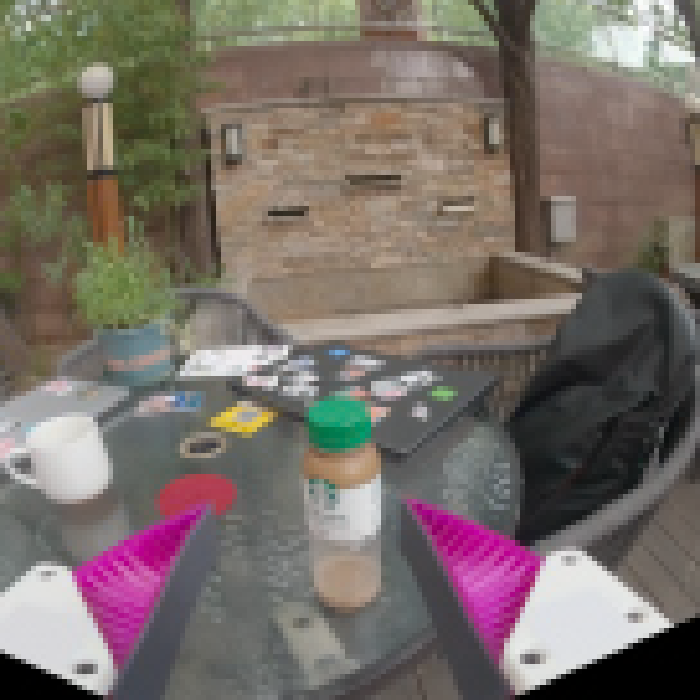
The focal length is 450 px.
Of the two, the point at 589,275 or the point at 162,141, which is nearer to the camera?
the point at 589,275

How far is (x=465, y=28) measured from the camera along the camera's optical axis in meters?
3.343

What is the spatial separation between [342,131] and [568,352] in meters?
3.203

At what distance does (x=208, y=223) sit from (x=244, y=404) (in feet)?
9.618

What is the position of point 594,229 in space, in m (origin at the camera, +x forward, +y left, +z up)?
(4.183, -2.648, 1.250)

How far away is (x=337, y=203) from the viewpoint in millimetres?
3491

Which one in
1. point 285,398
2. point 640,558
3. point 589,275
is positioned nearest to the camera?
point 285,398

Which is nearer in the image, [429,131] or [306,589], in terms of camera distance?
[306,589]

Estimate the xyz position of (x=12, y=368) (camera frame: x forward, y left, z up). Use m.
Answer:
(2.853, 2.669, -0.174)

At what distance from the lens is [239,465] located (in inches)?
20.58

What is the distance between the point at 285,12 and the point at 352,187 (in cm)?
174.0

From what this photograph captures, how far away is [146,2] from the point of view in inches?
82.92

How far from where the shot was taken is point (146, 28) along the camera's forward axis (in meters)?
2.195

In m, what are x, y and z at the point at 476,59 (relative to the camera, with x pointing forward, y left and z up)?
(3.411, -1.237, 2.654)

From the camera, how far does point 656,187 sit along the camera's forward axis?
417.1 centimetres

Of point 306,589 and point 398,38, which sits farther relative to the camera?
point 398,38

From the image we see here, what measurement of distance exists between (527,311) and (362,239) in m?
1.840

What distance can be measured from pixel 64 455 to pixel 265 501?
222mm

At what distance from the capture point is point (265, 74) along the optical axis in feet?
10.417

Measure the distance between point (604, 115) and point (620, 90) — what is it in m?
0.494

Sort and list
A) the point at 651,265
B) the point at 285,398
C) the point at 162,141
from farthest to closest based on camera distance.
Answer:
the point at 651,265
the point at 162,141
the point at 285,398

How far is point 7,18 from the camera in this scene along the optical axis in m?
2.064

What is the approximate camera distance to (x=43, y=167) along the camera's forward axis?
281.8 cm
